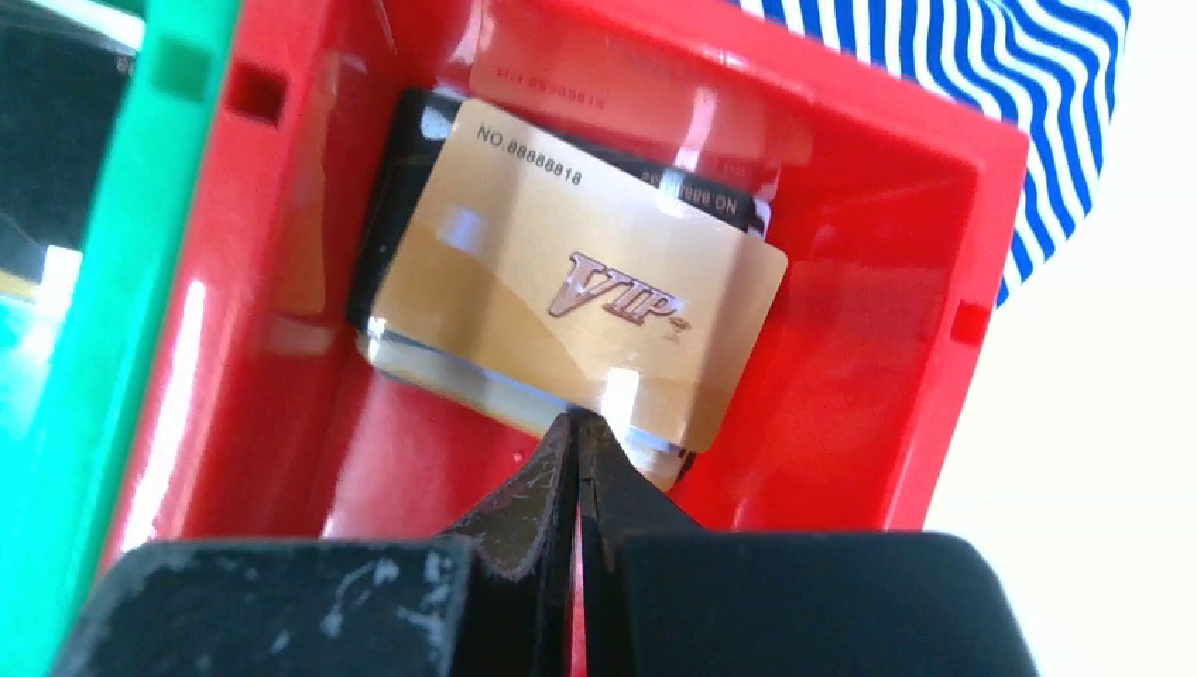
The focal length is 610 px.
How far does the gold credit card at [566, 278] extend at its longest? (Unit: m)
roughly 0.085 m
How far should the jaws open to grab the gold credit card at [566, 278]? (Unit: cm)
roughly 5.4 cm
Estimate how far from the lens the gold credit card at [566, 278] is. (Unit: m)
roughly 0.141 m
